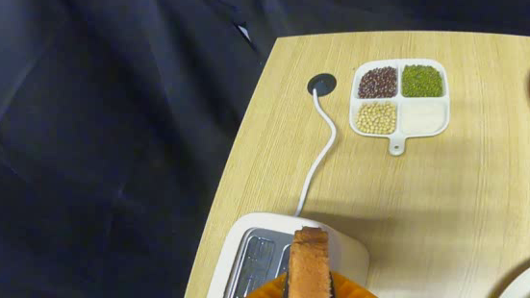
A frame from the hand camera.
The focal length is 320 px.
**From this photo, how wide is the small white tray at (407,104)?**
15.7 centimeters

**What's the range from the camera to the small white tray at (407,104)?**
46.1 centimeters

